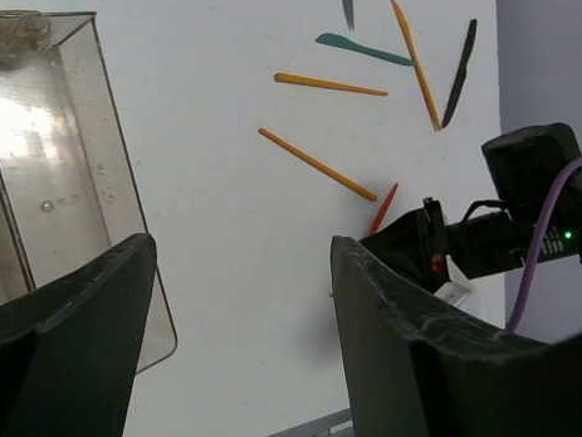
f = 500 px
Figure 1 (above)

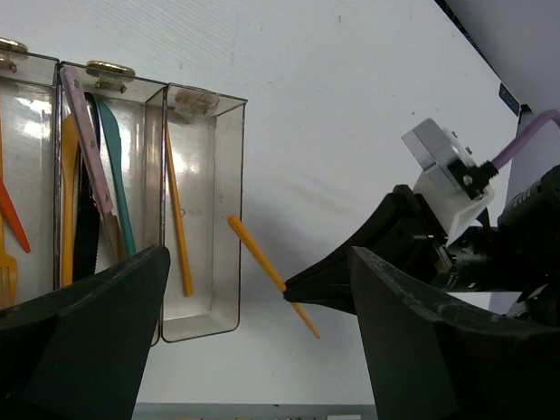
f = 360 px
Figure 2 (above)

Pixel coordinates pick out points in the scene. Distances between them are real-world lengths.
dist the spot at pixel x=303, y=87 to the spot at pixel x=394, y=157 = 20.5 centimetres.
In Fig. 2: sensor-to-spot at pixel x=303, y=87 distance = 46.8 centimetres.
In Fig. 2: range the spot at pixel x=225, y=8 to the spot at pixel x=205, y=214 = 23.4 centimetres.
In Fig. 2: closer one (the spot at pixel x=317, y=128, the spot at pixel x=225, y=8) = The spot at pixel x=225, y=8.
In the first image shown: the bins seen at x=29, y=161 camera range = 32.1 centimetres.
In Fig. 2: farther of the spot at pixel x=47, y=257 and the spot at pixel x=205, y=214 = The spot at pixel x=205, y=214.
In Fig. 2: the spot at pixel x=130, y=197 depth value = 34.3 centimetres.
